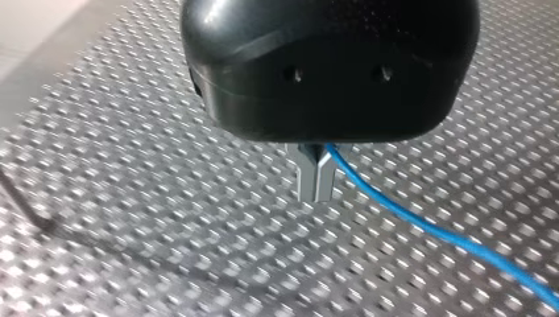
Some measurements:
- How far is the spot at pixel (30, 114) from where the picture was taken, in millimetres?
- about 359 millimetres
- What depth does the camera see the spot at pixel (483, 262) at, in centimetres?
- about 27.5 centimetres
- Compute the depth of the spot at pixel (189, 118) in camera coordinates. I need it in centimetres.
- about 36.2 centimetres
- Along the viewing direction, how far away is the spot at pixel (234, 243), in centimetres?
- about 28.0 centimetres
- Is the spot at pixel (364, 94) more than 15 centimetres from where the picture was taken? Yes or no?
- no
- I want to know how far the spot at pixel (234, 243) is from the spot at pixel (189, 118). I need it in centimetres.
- about 13.7 centimetres
